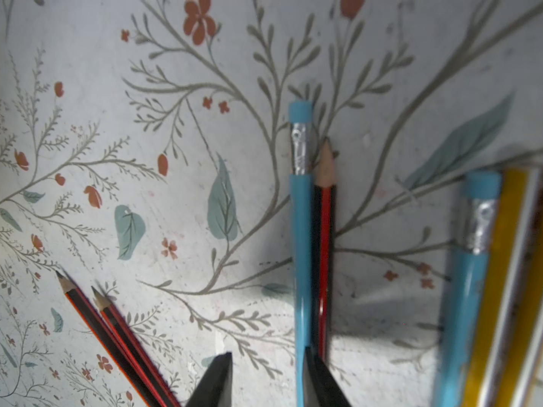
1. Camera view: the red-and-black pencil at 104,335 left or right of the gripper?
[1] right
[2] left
[2] left
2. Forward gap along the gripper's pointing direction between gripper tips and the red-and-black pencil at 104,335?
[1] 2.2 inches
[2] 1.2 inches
[1] 2.2 inches
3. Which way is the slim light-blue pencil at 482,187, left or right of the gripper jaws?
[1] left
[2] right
[2] right
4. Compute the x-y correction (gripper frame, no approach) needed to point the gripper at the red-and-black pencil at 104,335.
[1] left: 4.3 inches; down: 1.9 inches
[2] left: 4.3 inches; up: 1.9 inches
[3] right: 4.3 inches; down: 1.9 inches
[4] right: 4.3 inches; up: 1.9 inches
[1] left: 4.3 inches; down: 1.9 inches
